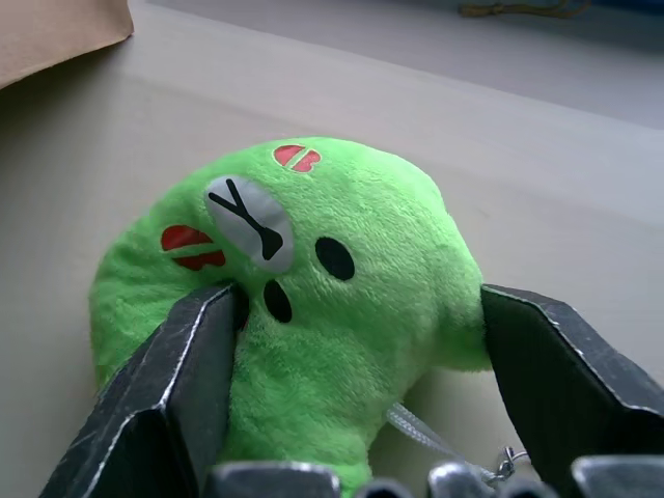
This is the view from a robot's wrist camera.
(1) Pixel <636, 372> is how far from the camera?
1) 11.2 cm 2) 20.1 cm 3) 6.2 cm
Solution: 3
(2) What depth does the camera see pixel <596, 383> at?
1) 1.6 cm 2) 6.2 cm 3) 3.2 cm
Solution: 2
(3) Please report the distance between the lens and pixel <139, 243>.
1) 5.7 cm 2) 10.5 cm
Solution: 2
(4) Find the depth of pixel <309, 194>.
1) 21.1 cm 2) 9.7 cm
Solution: 2
